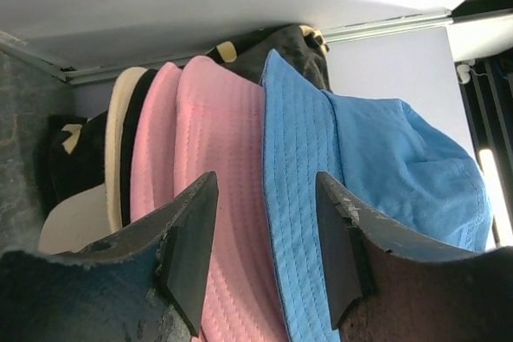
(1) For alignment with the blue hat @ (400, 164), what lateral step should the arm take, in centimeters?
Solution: 8cm right
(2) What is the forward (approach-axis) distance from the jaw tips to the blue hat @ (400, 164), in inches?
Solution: 1in
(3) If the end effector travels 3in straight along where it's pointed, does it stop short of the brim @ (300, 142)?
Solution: no
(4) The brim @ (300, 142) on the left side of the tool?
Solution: no
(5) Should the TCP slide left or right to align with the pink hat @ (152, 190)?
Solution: left
